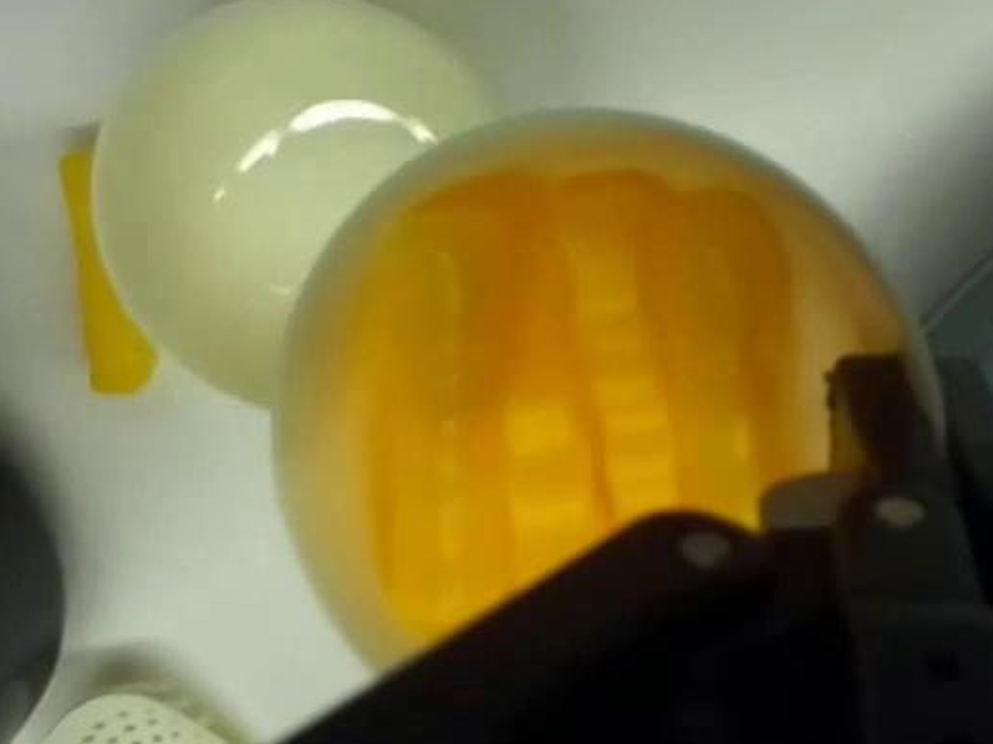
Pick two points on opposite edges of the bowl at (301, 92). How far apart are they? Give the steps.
Actual size ≈ 7.7 cm
Opposite edges: (138, 322), (380, 8)
Apparent size = √((380 − 138)² + (322 − 8)²) = 396 px
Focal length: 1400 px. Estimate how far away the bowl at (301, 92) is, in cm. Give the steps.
Depth = focal length × actual size / apparent size = 1400 × 7.7 / 396 = 27.2 cm
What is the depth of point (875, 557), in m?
0.120
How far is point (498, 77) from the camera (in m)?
0.286
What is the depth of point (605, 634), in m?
0.108
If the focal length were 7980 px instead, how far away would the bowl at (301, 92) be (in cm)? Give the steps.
Depth = focal length × actual size / apparent size = 7980 × 7.7 / 396 = 155.2 cm
